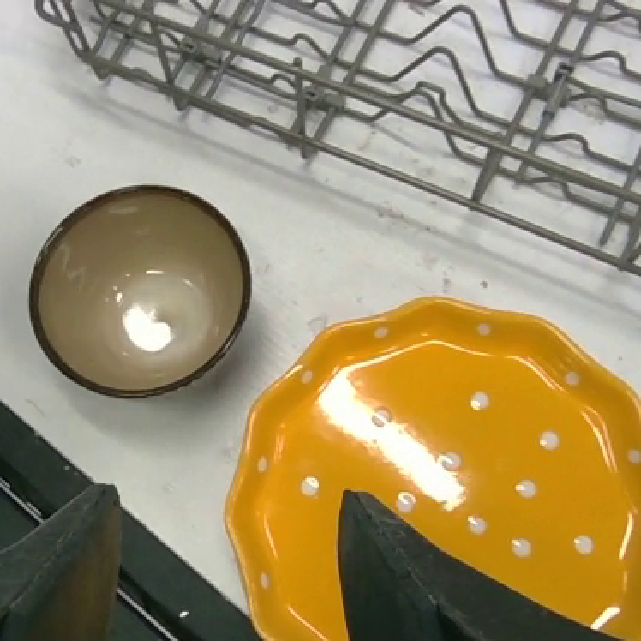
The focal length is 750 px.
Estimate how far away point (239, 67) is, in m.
0.461
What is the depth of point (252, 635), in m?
0.389
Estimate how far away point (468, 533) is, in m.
0.339
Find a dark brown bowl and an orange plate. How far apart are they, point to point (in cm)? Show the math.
Dark brown bowl: at (143, 273), depth ≈ 42.1 cm
Orange plate: at (446, 410), depth ≈ 35.2 cm
Difference in the image plane ≈ 17.1 cm
Depth difference = 42.1 - 35.2 = 6.9 cm
Distance = √(difference in the image plane² + depth difference²) = √(17.1² + 6.9²) = 18.4 cm
